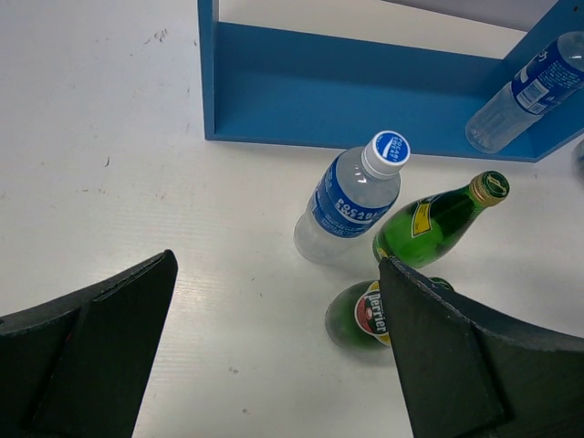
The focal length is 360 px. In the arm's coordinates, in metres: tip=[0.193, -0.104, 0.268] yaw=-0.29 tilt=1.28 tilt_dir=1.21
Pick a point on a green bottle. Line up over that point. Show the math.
Green bottle: pixel (353, 319)
Where the gripper would land: (233, 326)
Gap right in the picture ≈ 0.101 m
Gap up in the picture ≈ 0.001 m
Picture right, in the arm's axes = (cos(yaw), sin(yaw)) = (cos(-0.29), sin(-0.29)) = (0.958, -0.286)
Picture up, in the arm's axes = (-sin(yaw), cos(yaw)) = (0.286, 0.958)
Move = gap right × picture right + gap up × picture up = 0.101 × (0.958, -0.286) + 0.001 × (0.286, 0.958) = (0.097, -0.028) m
Goal = tip + move = (0.193, -0.104) + (0.097, -0.028) = (0.290, -0.132) m
Distance to move = √(0.097² + (-0.028)²) = 0.101 m
Lined up before the move (within 0.02 m)? 0.101 ≥ 0.02, so no
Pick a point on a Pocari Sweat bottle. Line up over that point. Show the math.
Pocari Sweat bottle: pixel (358, 189)
Where the gripper would land: (233, 326)
Gap right in the picture ≈ 0.079 m
Gap up in the picture ≈ 0.089 m
Picture right, in the arm's axes = (cos(yaw), sin(yaw)) = (cos(-0.29), sin(-0.29)) = (0.958, -0.286)
Picture up, in the arm's axes = (-sin(yaw), cos(yaw)) = (0.286, 0.958)
Move = gap right × picture right + gap up × picture up = 0.079 × (0.958, -0.286) + 0.089 × (0.286, 0.958) = (0.101, 0.063) m
Goal = tip + move = (0.193, -0.104) + (0.101, 0.063) = (0.294, -0.041) m
Distance to move = √(0.101² + 0.063²) = 0.119 m
Lined up before the move (within 0.02 m)? 0.119 ≥ 0.02, so no
